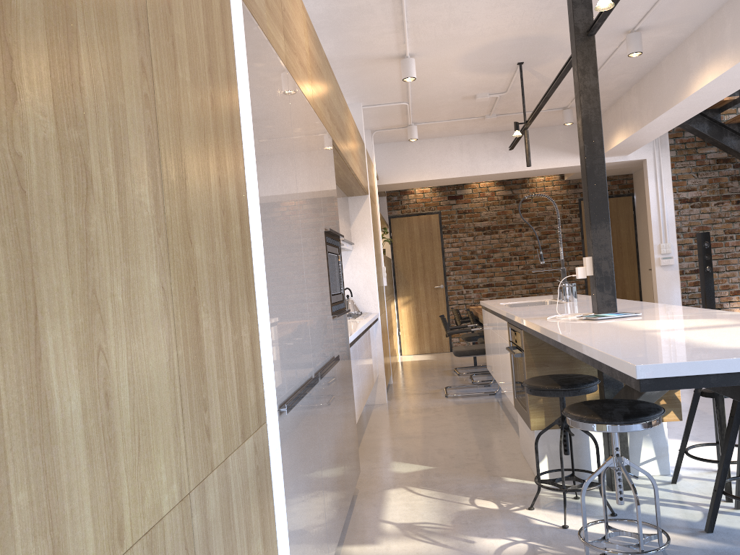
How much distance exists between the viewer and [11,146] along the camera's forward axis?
703 mm

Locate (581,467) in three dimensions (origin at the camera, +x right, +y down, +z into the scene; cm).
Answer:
(115, 98, 348)

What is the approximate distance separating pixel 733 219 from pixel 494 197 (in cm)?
319

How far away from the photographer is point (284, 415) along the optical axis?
1.88 m

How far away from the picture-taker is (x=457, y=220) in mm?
9662

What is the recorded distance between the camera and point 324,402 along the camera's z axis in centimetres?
259

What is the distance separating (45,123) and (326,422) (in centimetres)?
198

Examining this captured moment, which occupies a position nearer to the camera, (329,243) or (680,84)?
(329,243)

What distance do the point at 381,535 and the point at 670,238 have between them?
619cm

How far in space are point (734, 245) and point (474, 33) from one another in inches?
194

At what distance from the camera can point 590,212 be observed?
10.7ft

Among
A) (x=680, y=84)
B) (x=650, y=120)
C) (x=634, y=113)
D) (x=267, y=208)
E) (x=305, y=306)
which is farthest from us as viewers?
(x=634, y=113)

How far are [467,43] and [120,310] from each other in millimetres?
4388

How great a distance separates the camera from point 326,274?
2936mm

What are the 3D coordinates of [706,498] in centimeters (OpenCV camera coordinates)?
(161, 101, 306)

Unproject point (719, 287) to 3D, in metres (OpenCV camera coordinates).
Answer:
(4.19, 0.00, 7.68)

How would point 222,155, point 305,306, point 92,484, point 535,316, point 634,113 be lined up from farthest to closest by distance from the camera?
point 634,113 → point 535,316 → point 305,306 → point 222,155 → point 92,484

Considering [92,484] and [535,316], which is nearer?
[92,484]

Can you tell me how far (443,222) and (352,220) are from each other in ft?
12.5

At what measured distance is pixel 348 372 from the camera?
11.3 ft

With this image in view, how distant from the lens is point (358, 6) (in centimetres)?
395

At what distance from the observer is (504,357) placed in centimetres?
443

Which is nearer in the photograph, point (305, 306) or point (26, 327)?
point (26, 327)
